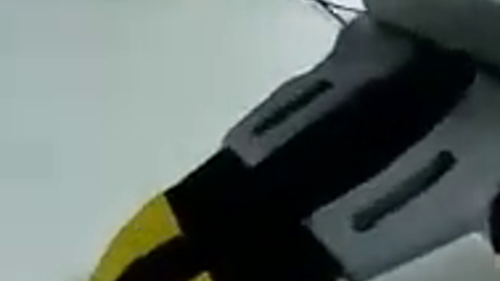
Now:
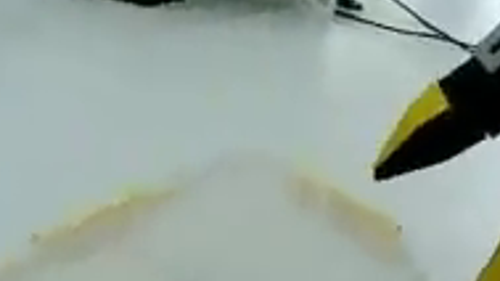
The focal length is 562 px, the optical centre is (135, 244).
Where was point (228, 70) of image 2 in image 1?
[72, 30]
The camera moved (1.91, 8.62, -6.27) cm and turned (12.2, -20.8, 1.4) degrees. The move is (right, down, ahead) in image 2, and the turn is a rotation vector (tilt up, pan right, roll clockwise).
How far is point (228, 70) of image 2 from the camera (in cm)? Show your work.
Match in image 1: (72, 30)
Lens distortion: too large to triangulate
Depth by eye ≈ 51.3 cm
